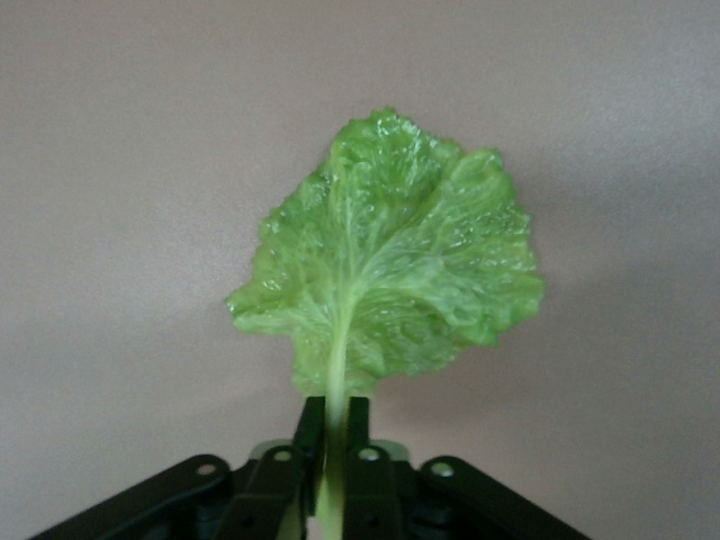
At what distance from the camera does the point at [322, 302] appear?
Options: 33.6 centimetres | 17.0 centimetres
17.0 centimetres
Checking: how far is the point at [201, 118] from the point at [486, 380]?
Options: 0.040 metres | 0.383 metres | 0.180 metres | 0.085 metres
0.180 metres
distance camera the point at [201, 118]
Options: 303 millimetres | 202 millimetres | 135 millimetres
202 millimetres
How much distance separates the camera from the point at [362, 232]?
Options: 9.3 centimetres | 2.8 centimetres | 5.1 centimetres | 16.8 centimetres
16.8 centimetres
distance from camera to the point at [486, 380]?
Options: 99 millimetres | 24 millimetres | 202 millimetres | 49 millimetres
202 millimetres
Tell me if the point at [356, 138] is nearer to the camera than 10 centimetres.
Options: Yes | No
No
